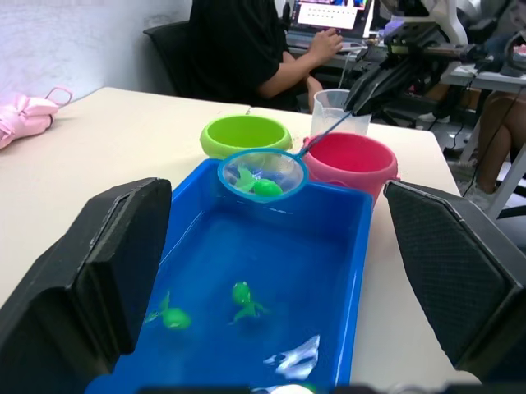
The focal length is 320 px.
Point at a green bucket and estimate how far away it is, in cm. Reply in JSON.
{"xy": [233, 135], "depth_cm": 44.6}
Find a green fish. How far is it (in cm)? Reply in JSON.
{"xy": [176, 319], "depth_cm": 25.4}
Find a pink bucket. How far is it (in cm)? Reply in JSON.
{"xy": [351, 160], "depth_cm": 37.3}
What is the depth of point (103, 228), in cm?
6.4
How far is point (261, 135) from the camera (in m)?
0.441
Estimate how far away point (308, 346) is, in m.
0.245
